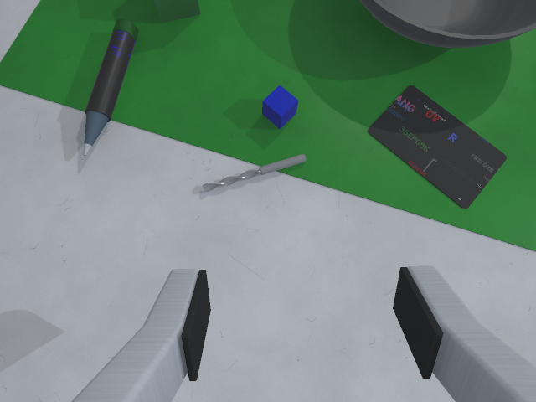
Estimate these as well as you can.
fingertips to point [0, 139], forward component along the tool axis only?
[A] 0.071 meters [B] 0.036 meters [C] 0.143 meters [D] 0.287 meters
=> [C]
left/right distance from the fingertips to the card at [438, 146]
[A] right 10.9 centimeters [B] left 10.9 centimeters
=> [A]
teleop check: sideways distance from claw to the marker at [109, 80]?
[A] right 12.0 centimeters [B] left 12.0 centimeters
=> [B]
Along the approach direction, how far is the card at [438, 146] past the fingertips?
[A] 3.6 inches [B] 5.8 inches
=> [B]
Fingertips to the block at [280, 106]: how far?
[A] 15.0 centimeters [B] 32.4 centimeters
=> [A]
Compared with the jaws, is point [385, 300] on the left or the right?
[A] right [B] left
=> [A]
